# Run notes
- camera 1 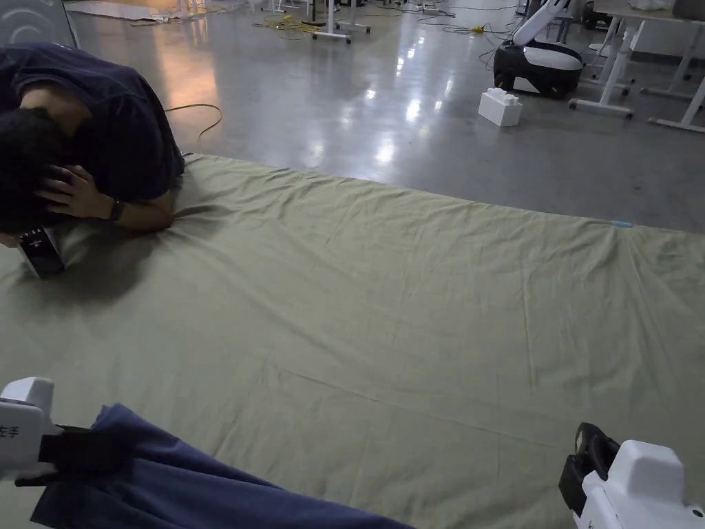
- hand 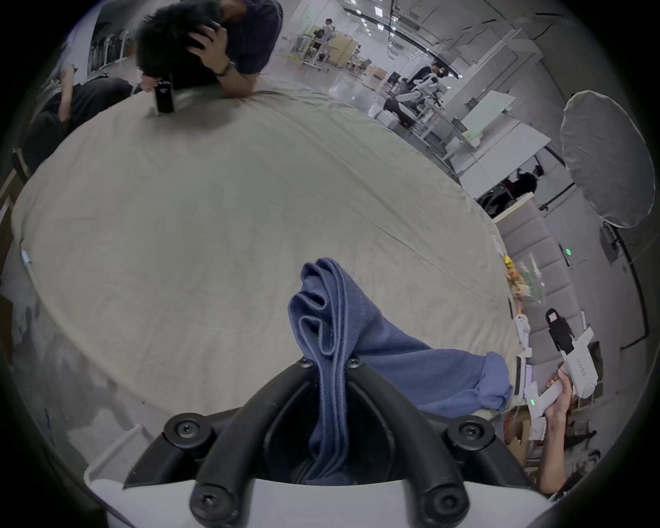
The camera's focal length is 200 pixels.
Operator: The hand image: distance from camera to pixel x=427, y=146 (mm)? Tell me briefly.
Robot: That's 3079mm.
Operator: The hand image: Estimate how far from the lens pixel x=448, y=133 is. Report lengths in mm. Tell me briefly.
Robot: Depth: 3559mm.
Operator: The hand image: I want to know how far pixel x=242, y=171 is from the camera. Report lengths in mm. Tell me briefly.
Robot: It's 295mm away.
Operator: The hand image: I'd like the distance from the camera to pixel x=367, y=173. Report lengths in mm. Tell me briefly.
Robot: That's 463mm.
